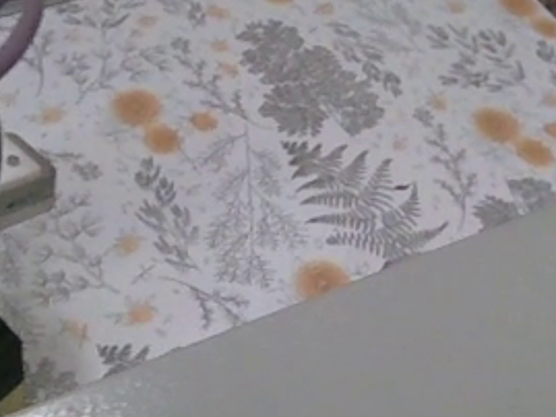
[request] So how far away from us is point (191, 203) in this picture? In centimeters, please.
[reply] It's 60.5 cm away.
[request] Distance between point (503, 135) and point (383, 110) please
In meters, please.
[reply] Approximately 0.105 m.
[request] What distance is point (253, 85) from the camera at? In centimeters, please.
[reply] It's 69.5 cm away.
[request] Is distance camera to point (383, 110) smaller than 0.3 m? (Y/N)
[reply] N
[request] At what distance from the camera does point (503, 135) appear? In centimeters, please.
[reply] 69.8 cm from the camera.
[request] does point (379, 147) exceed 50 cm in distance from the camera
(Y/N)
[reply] Y
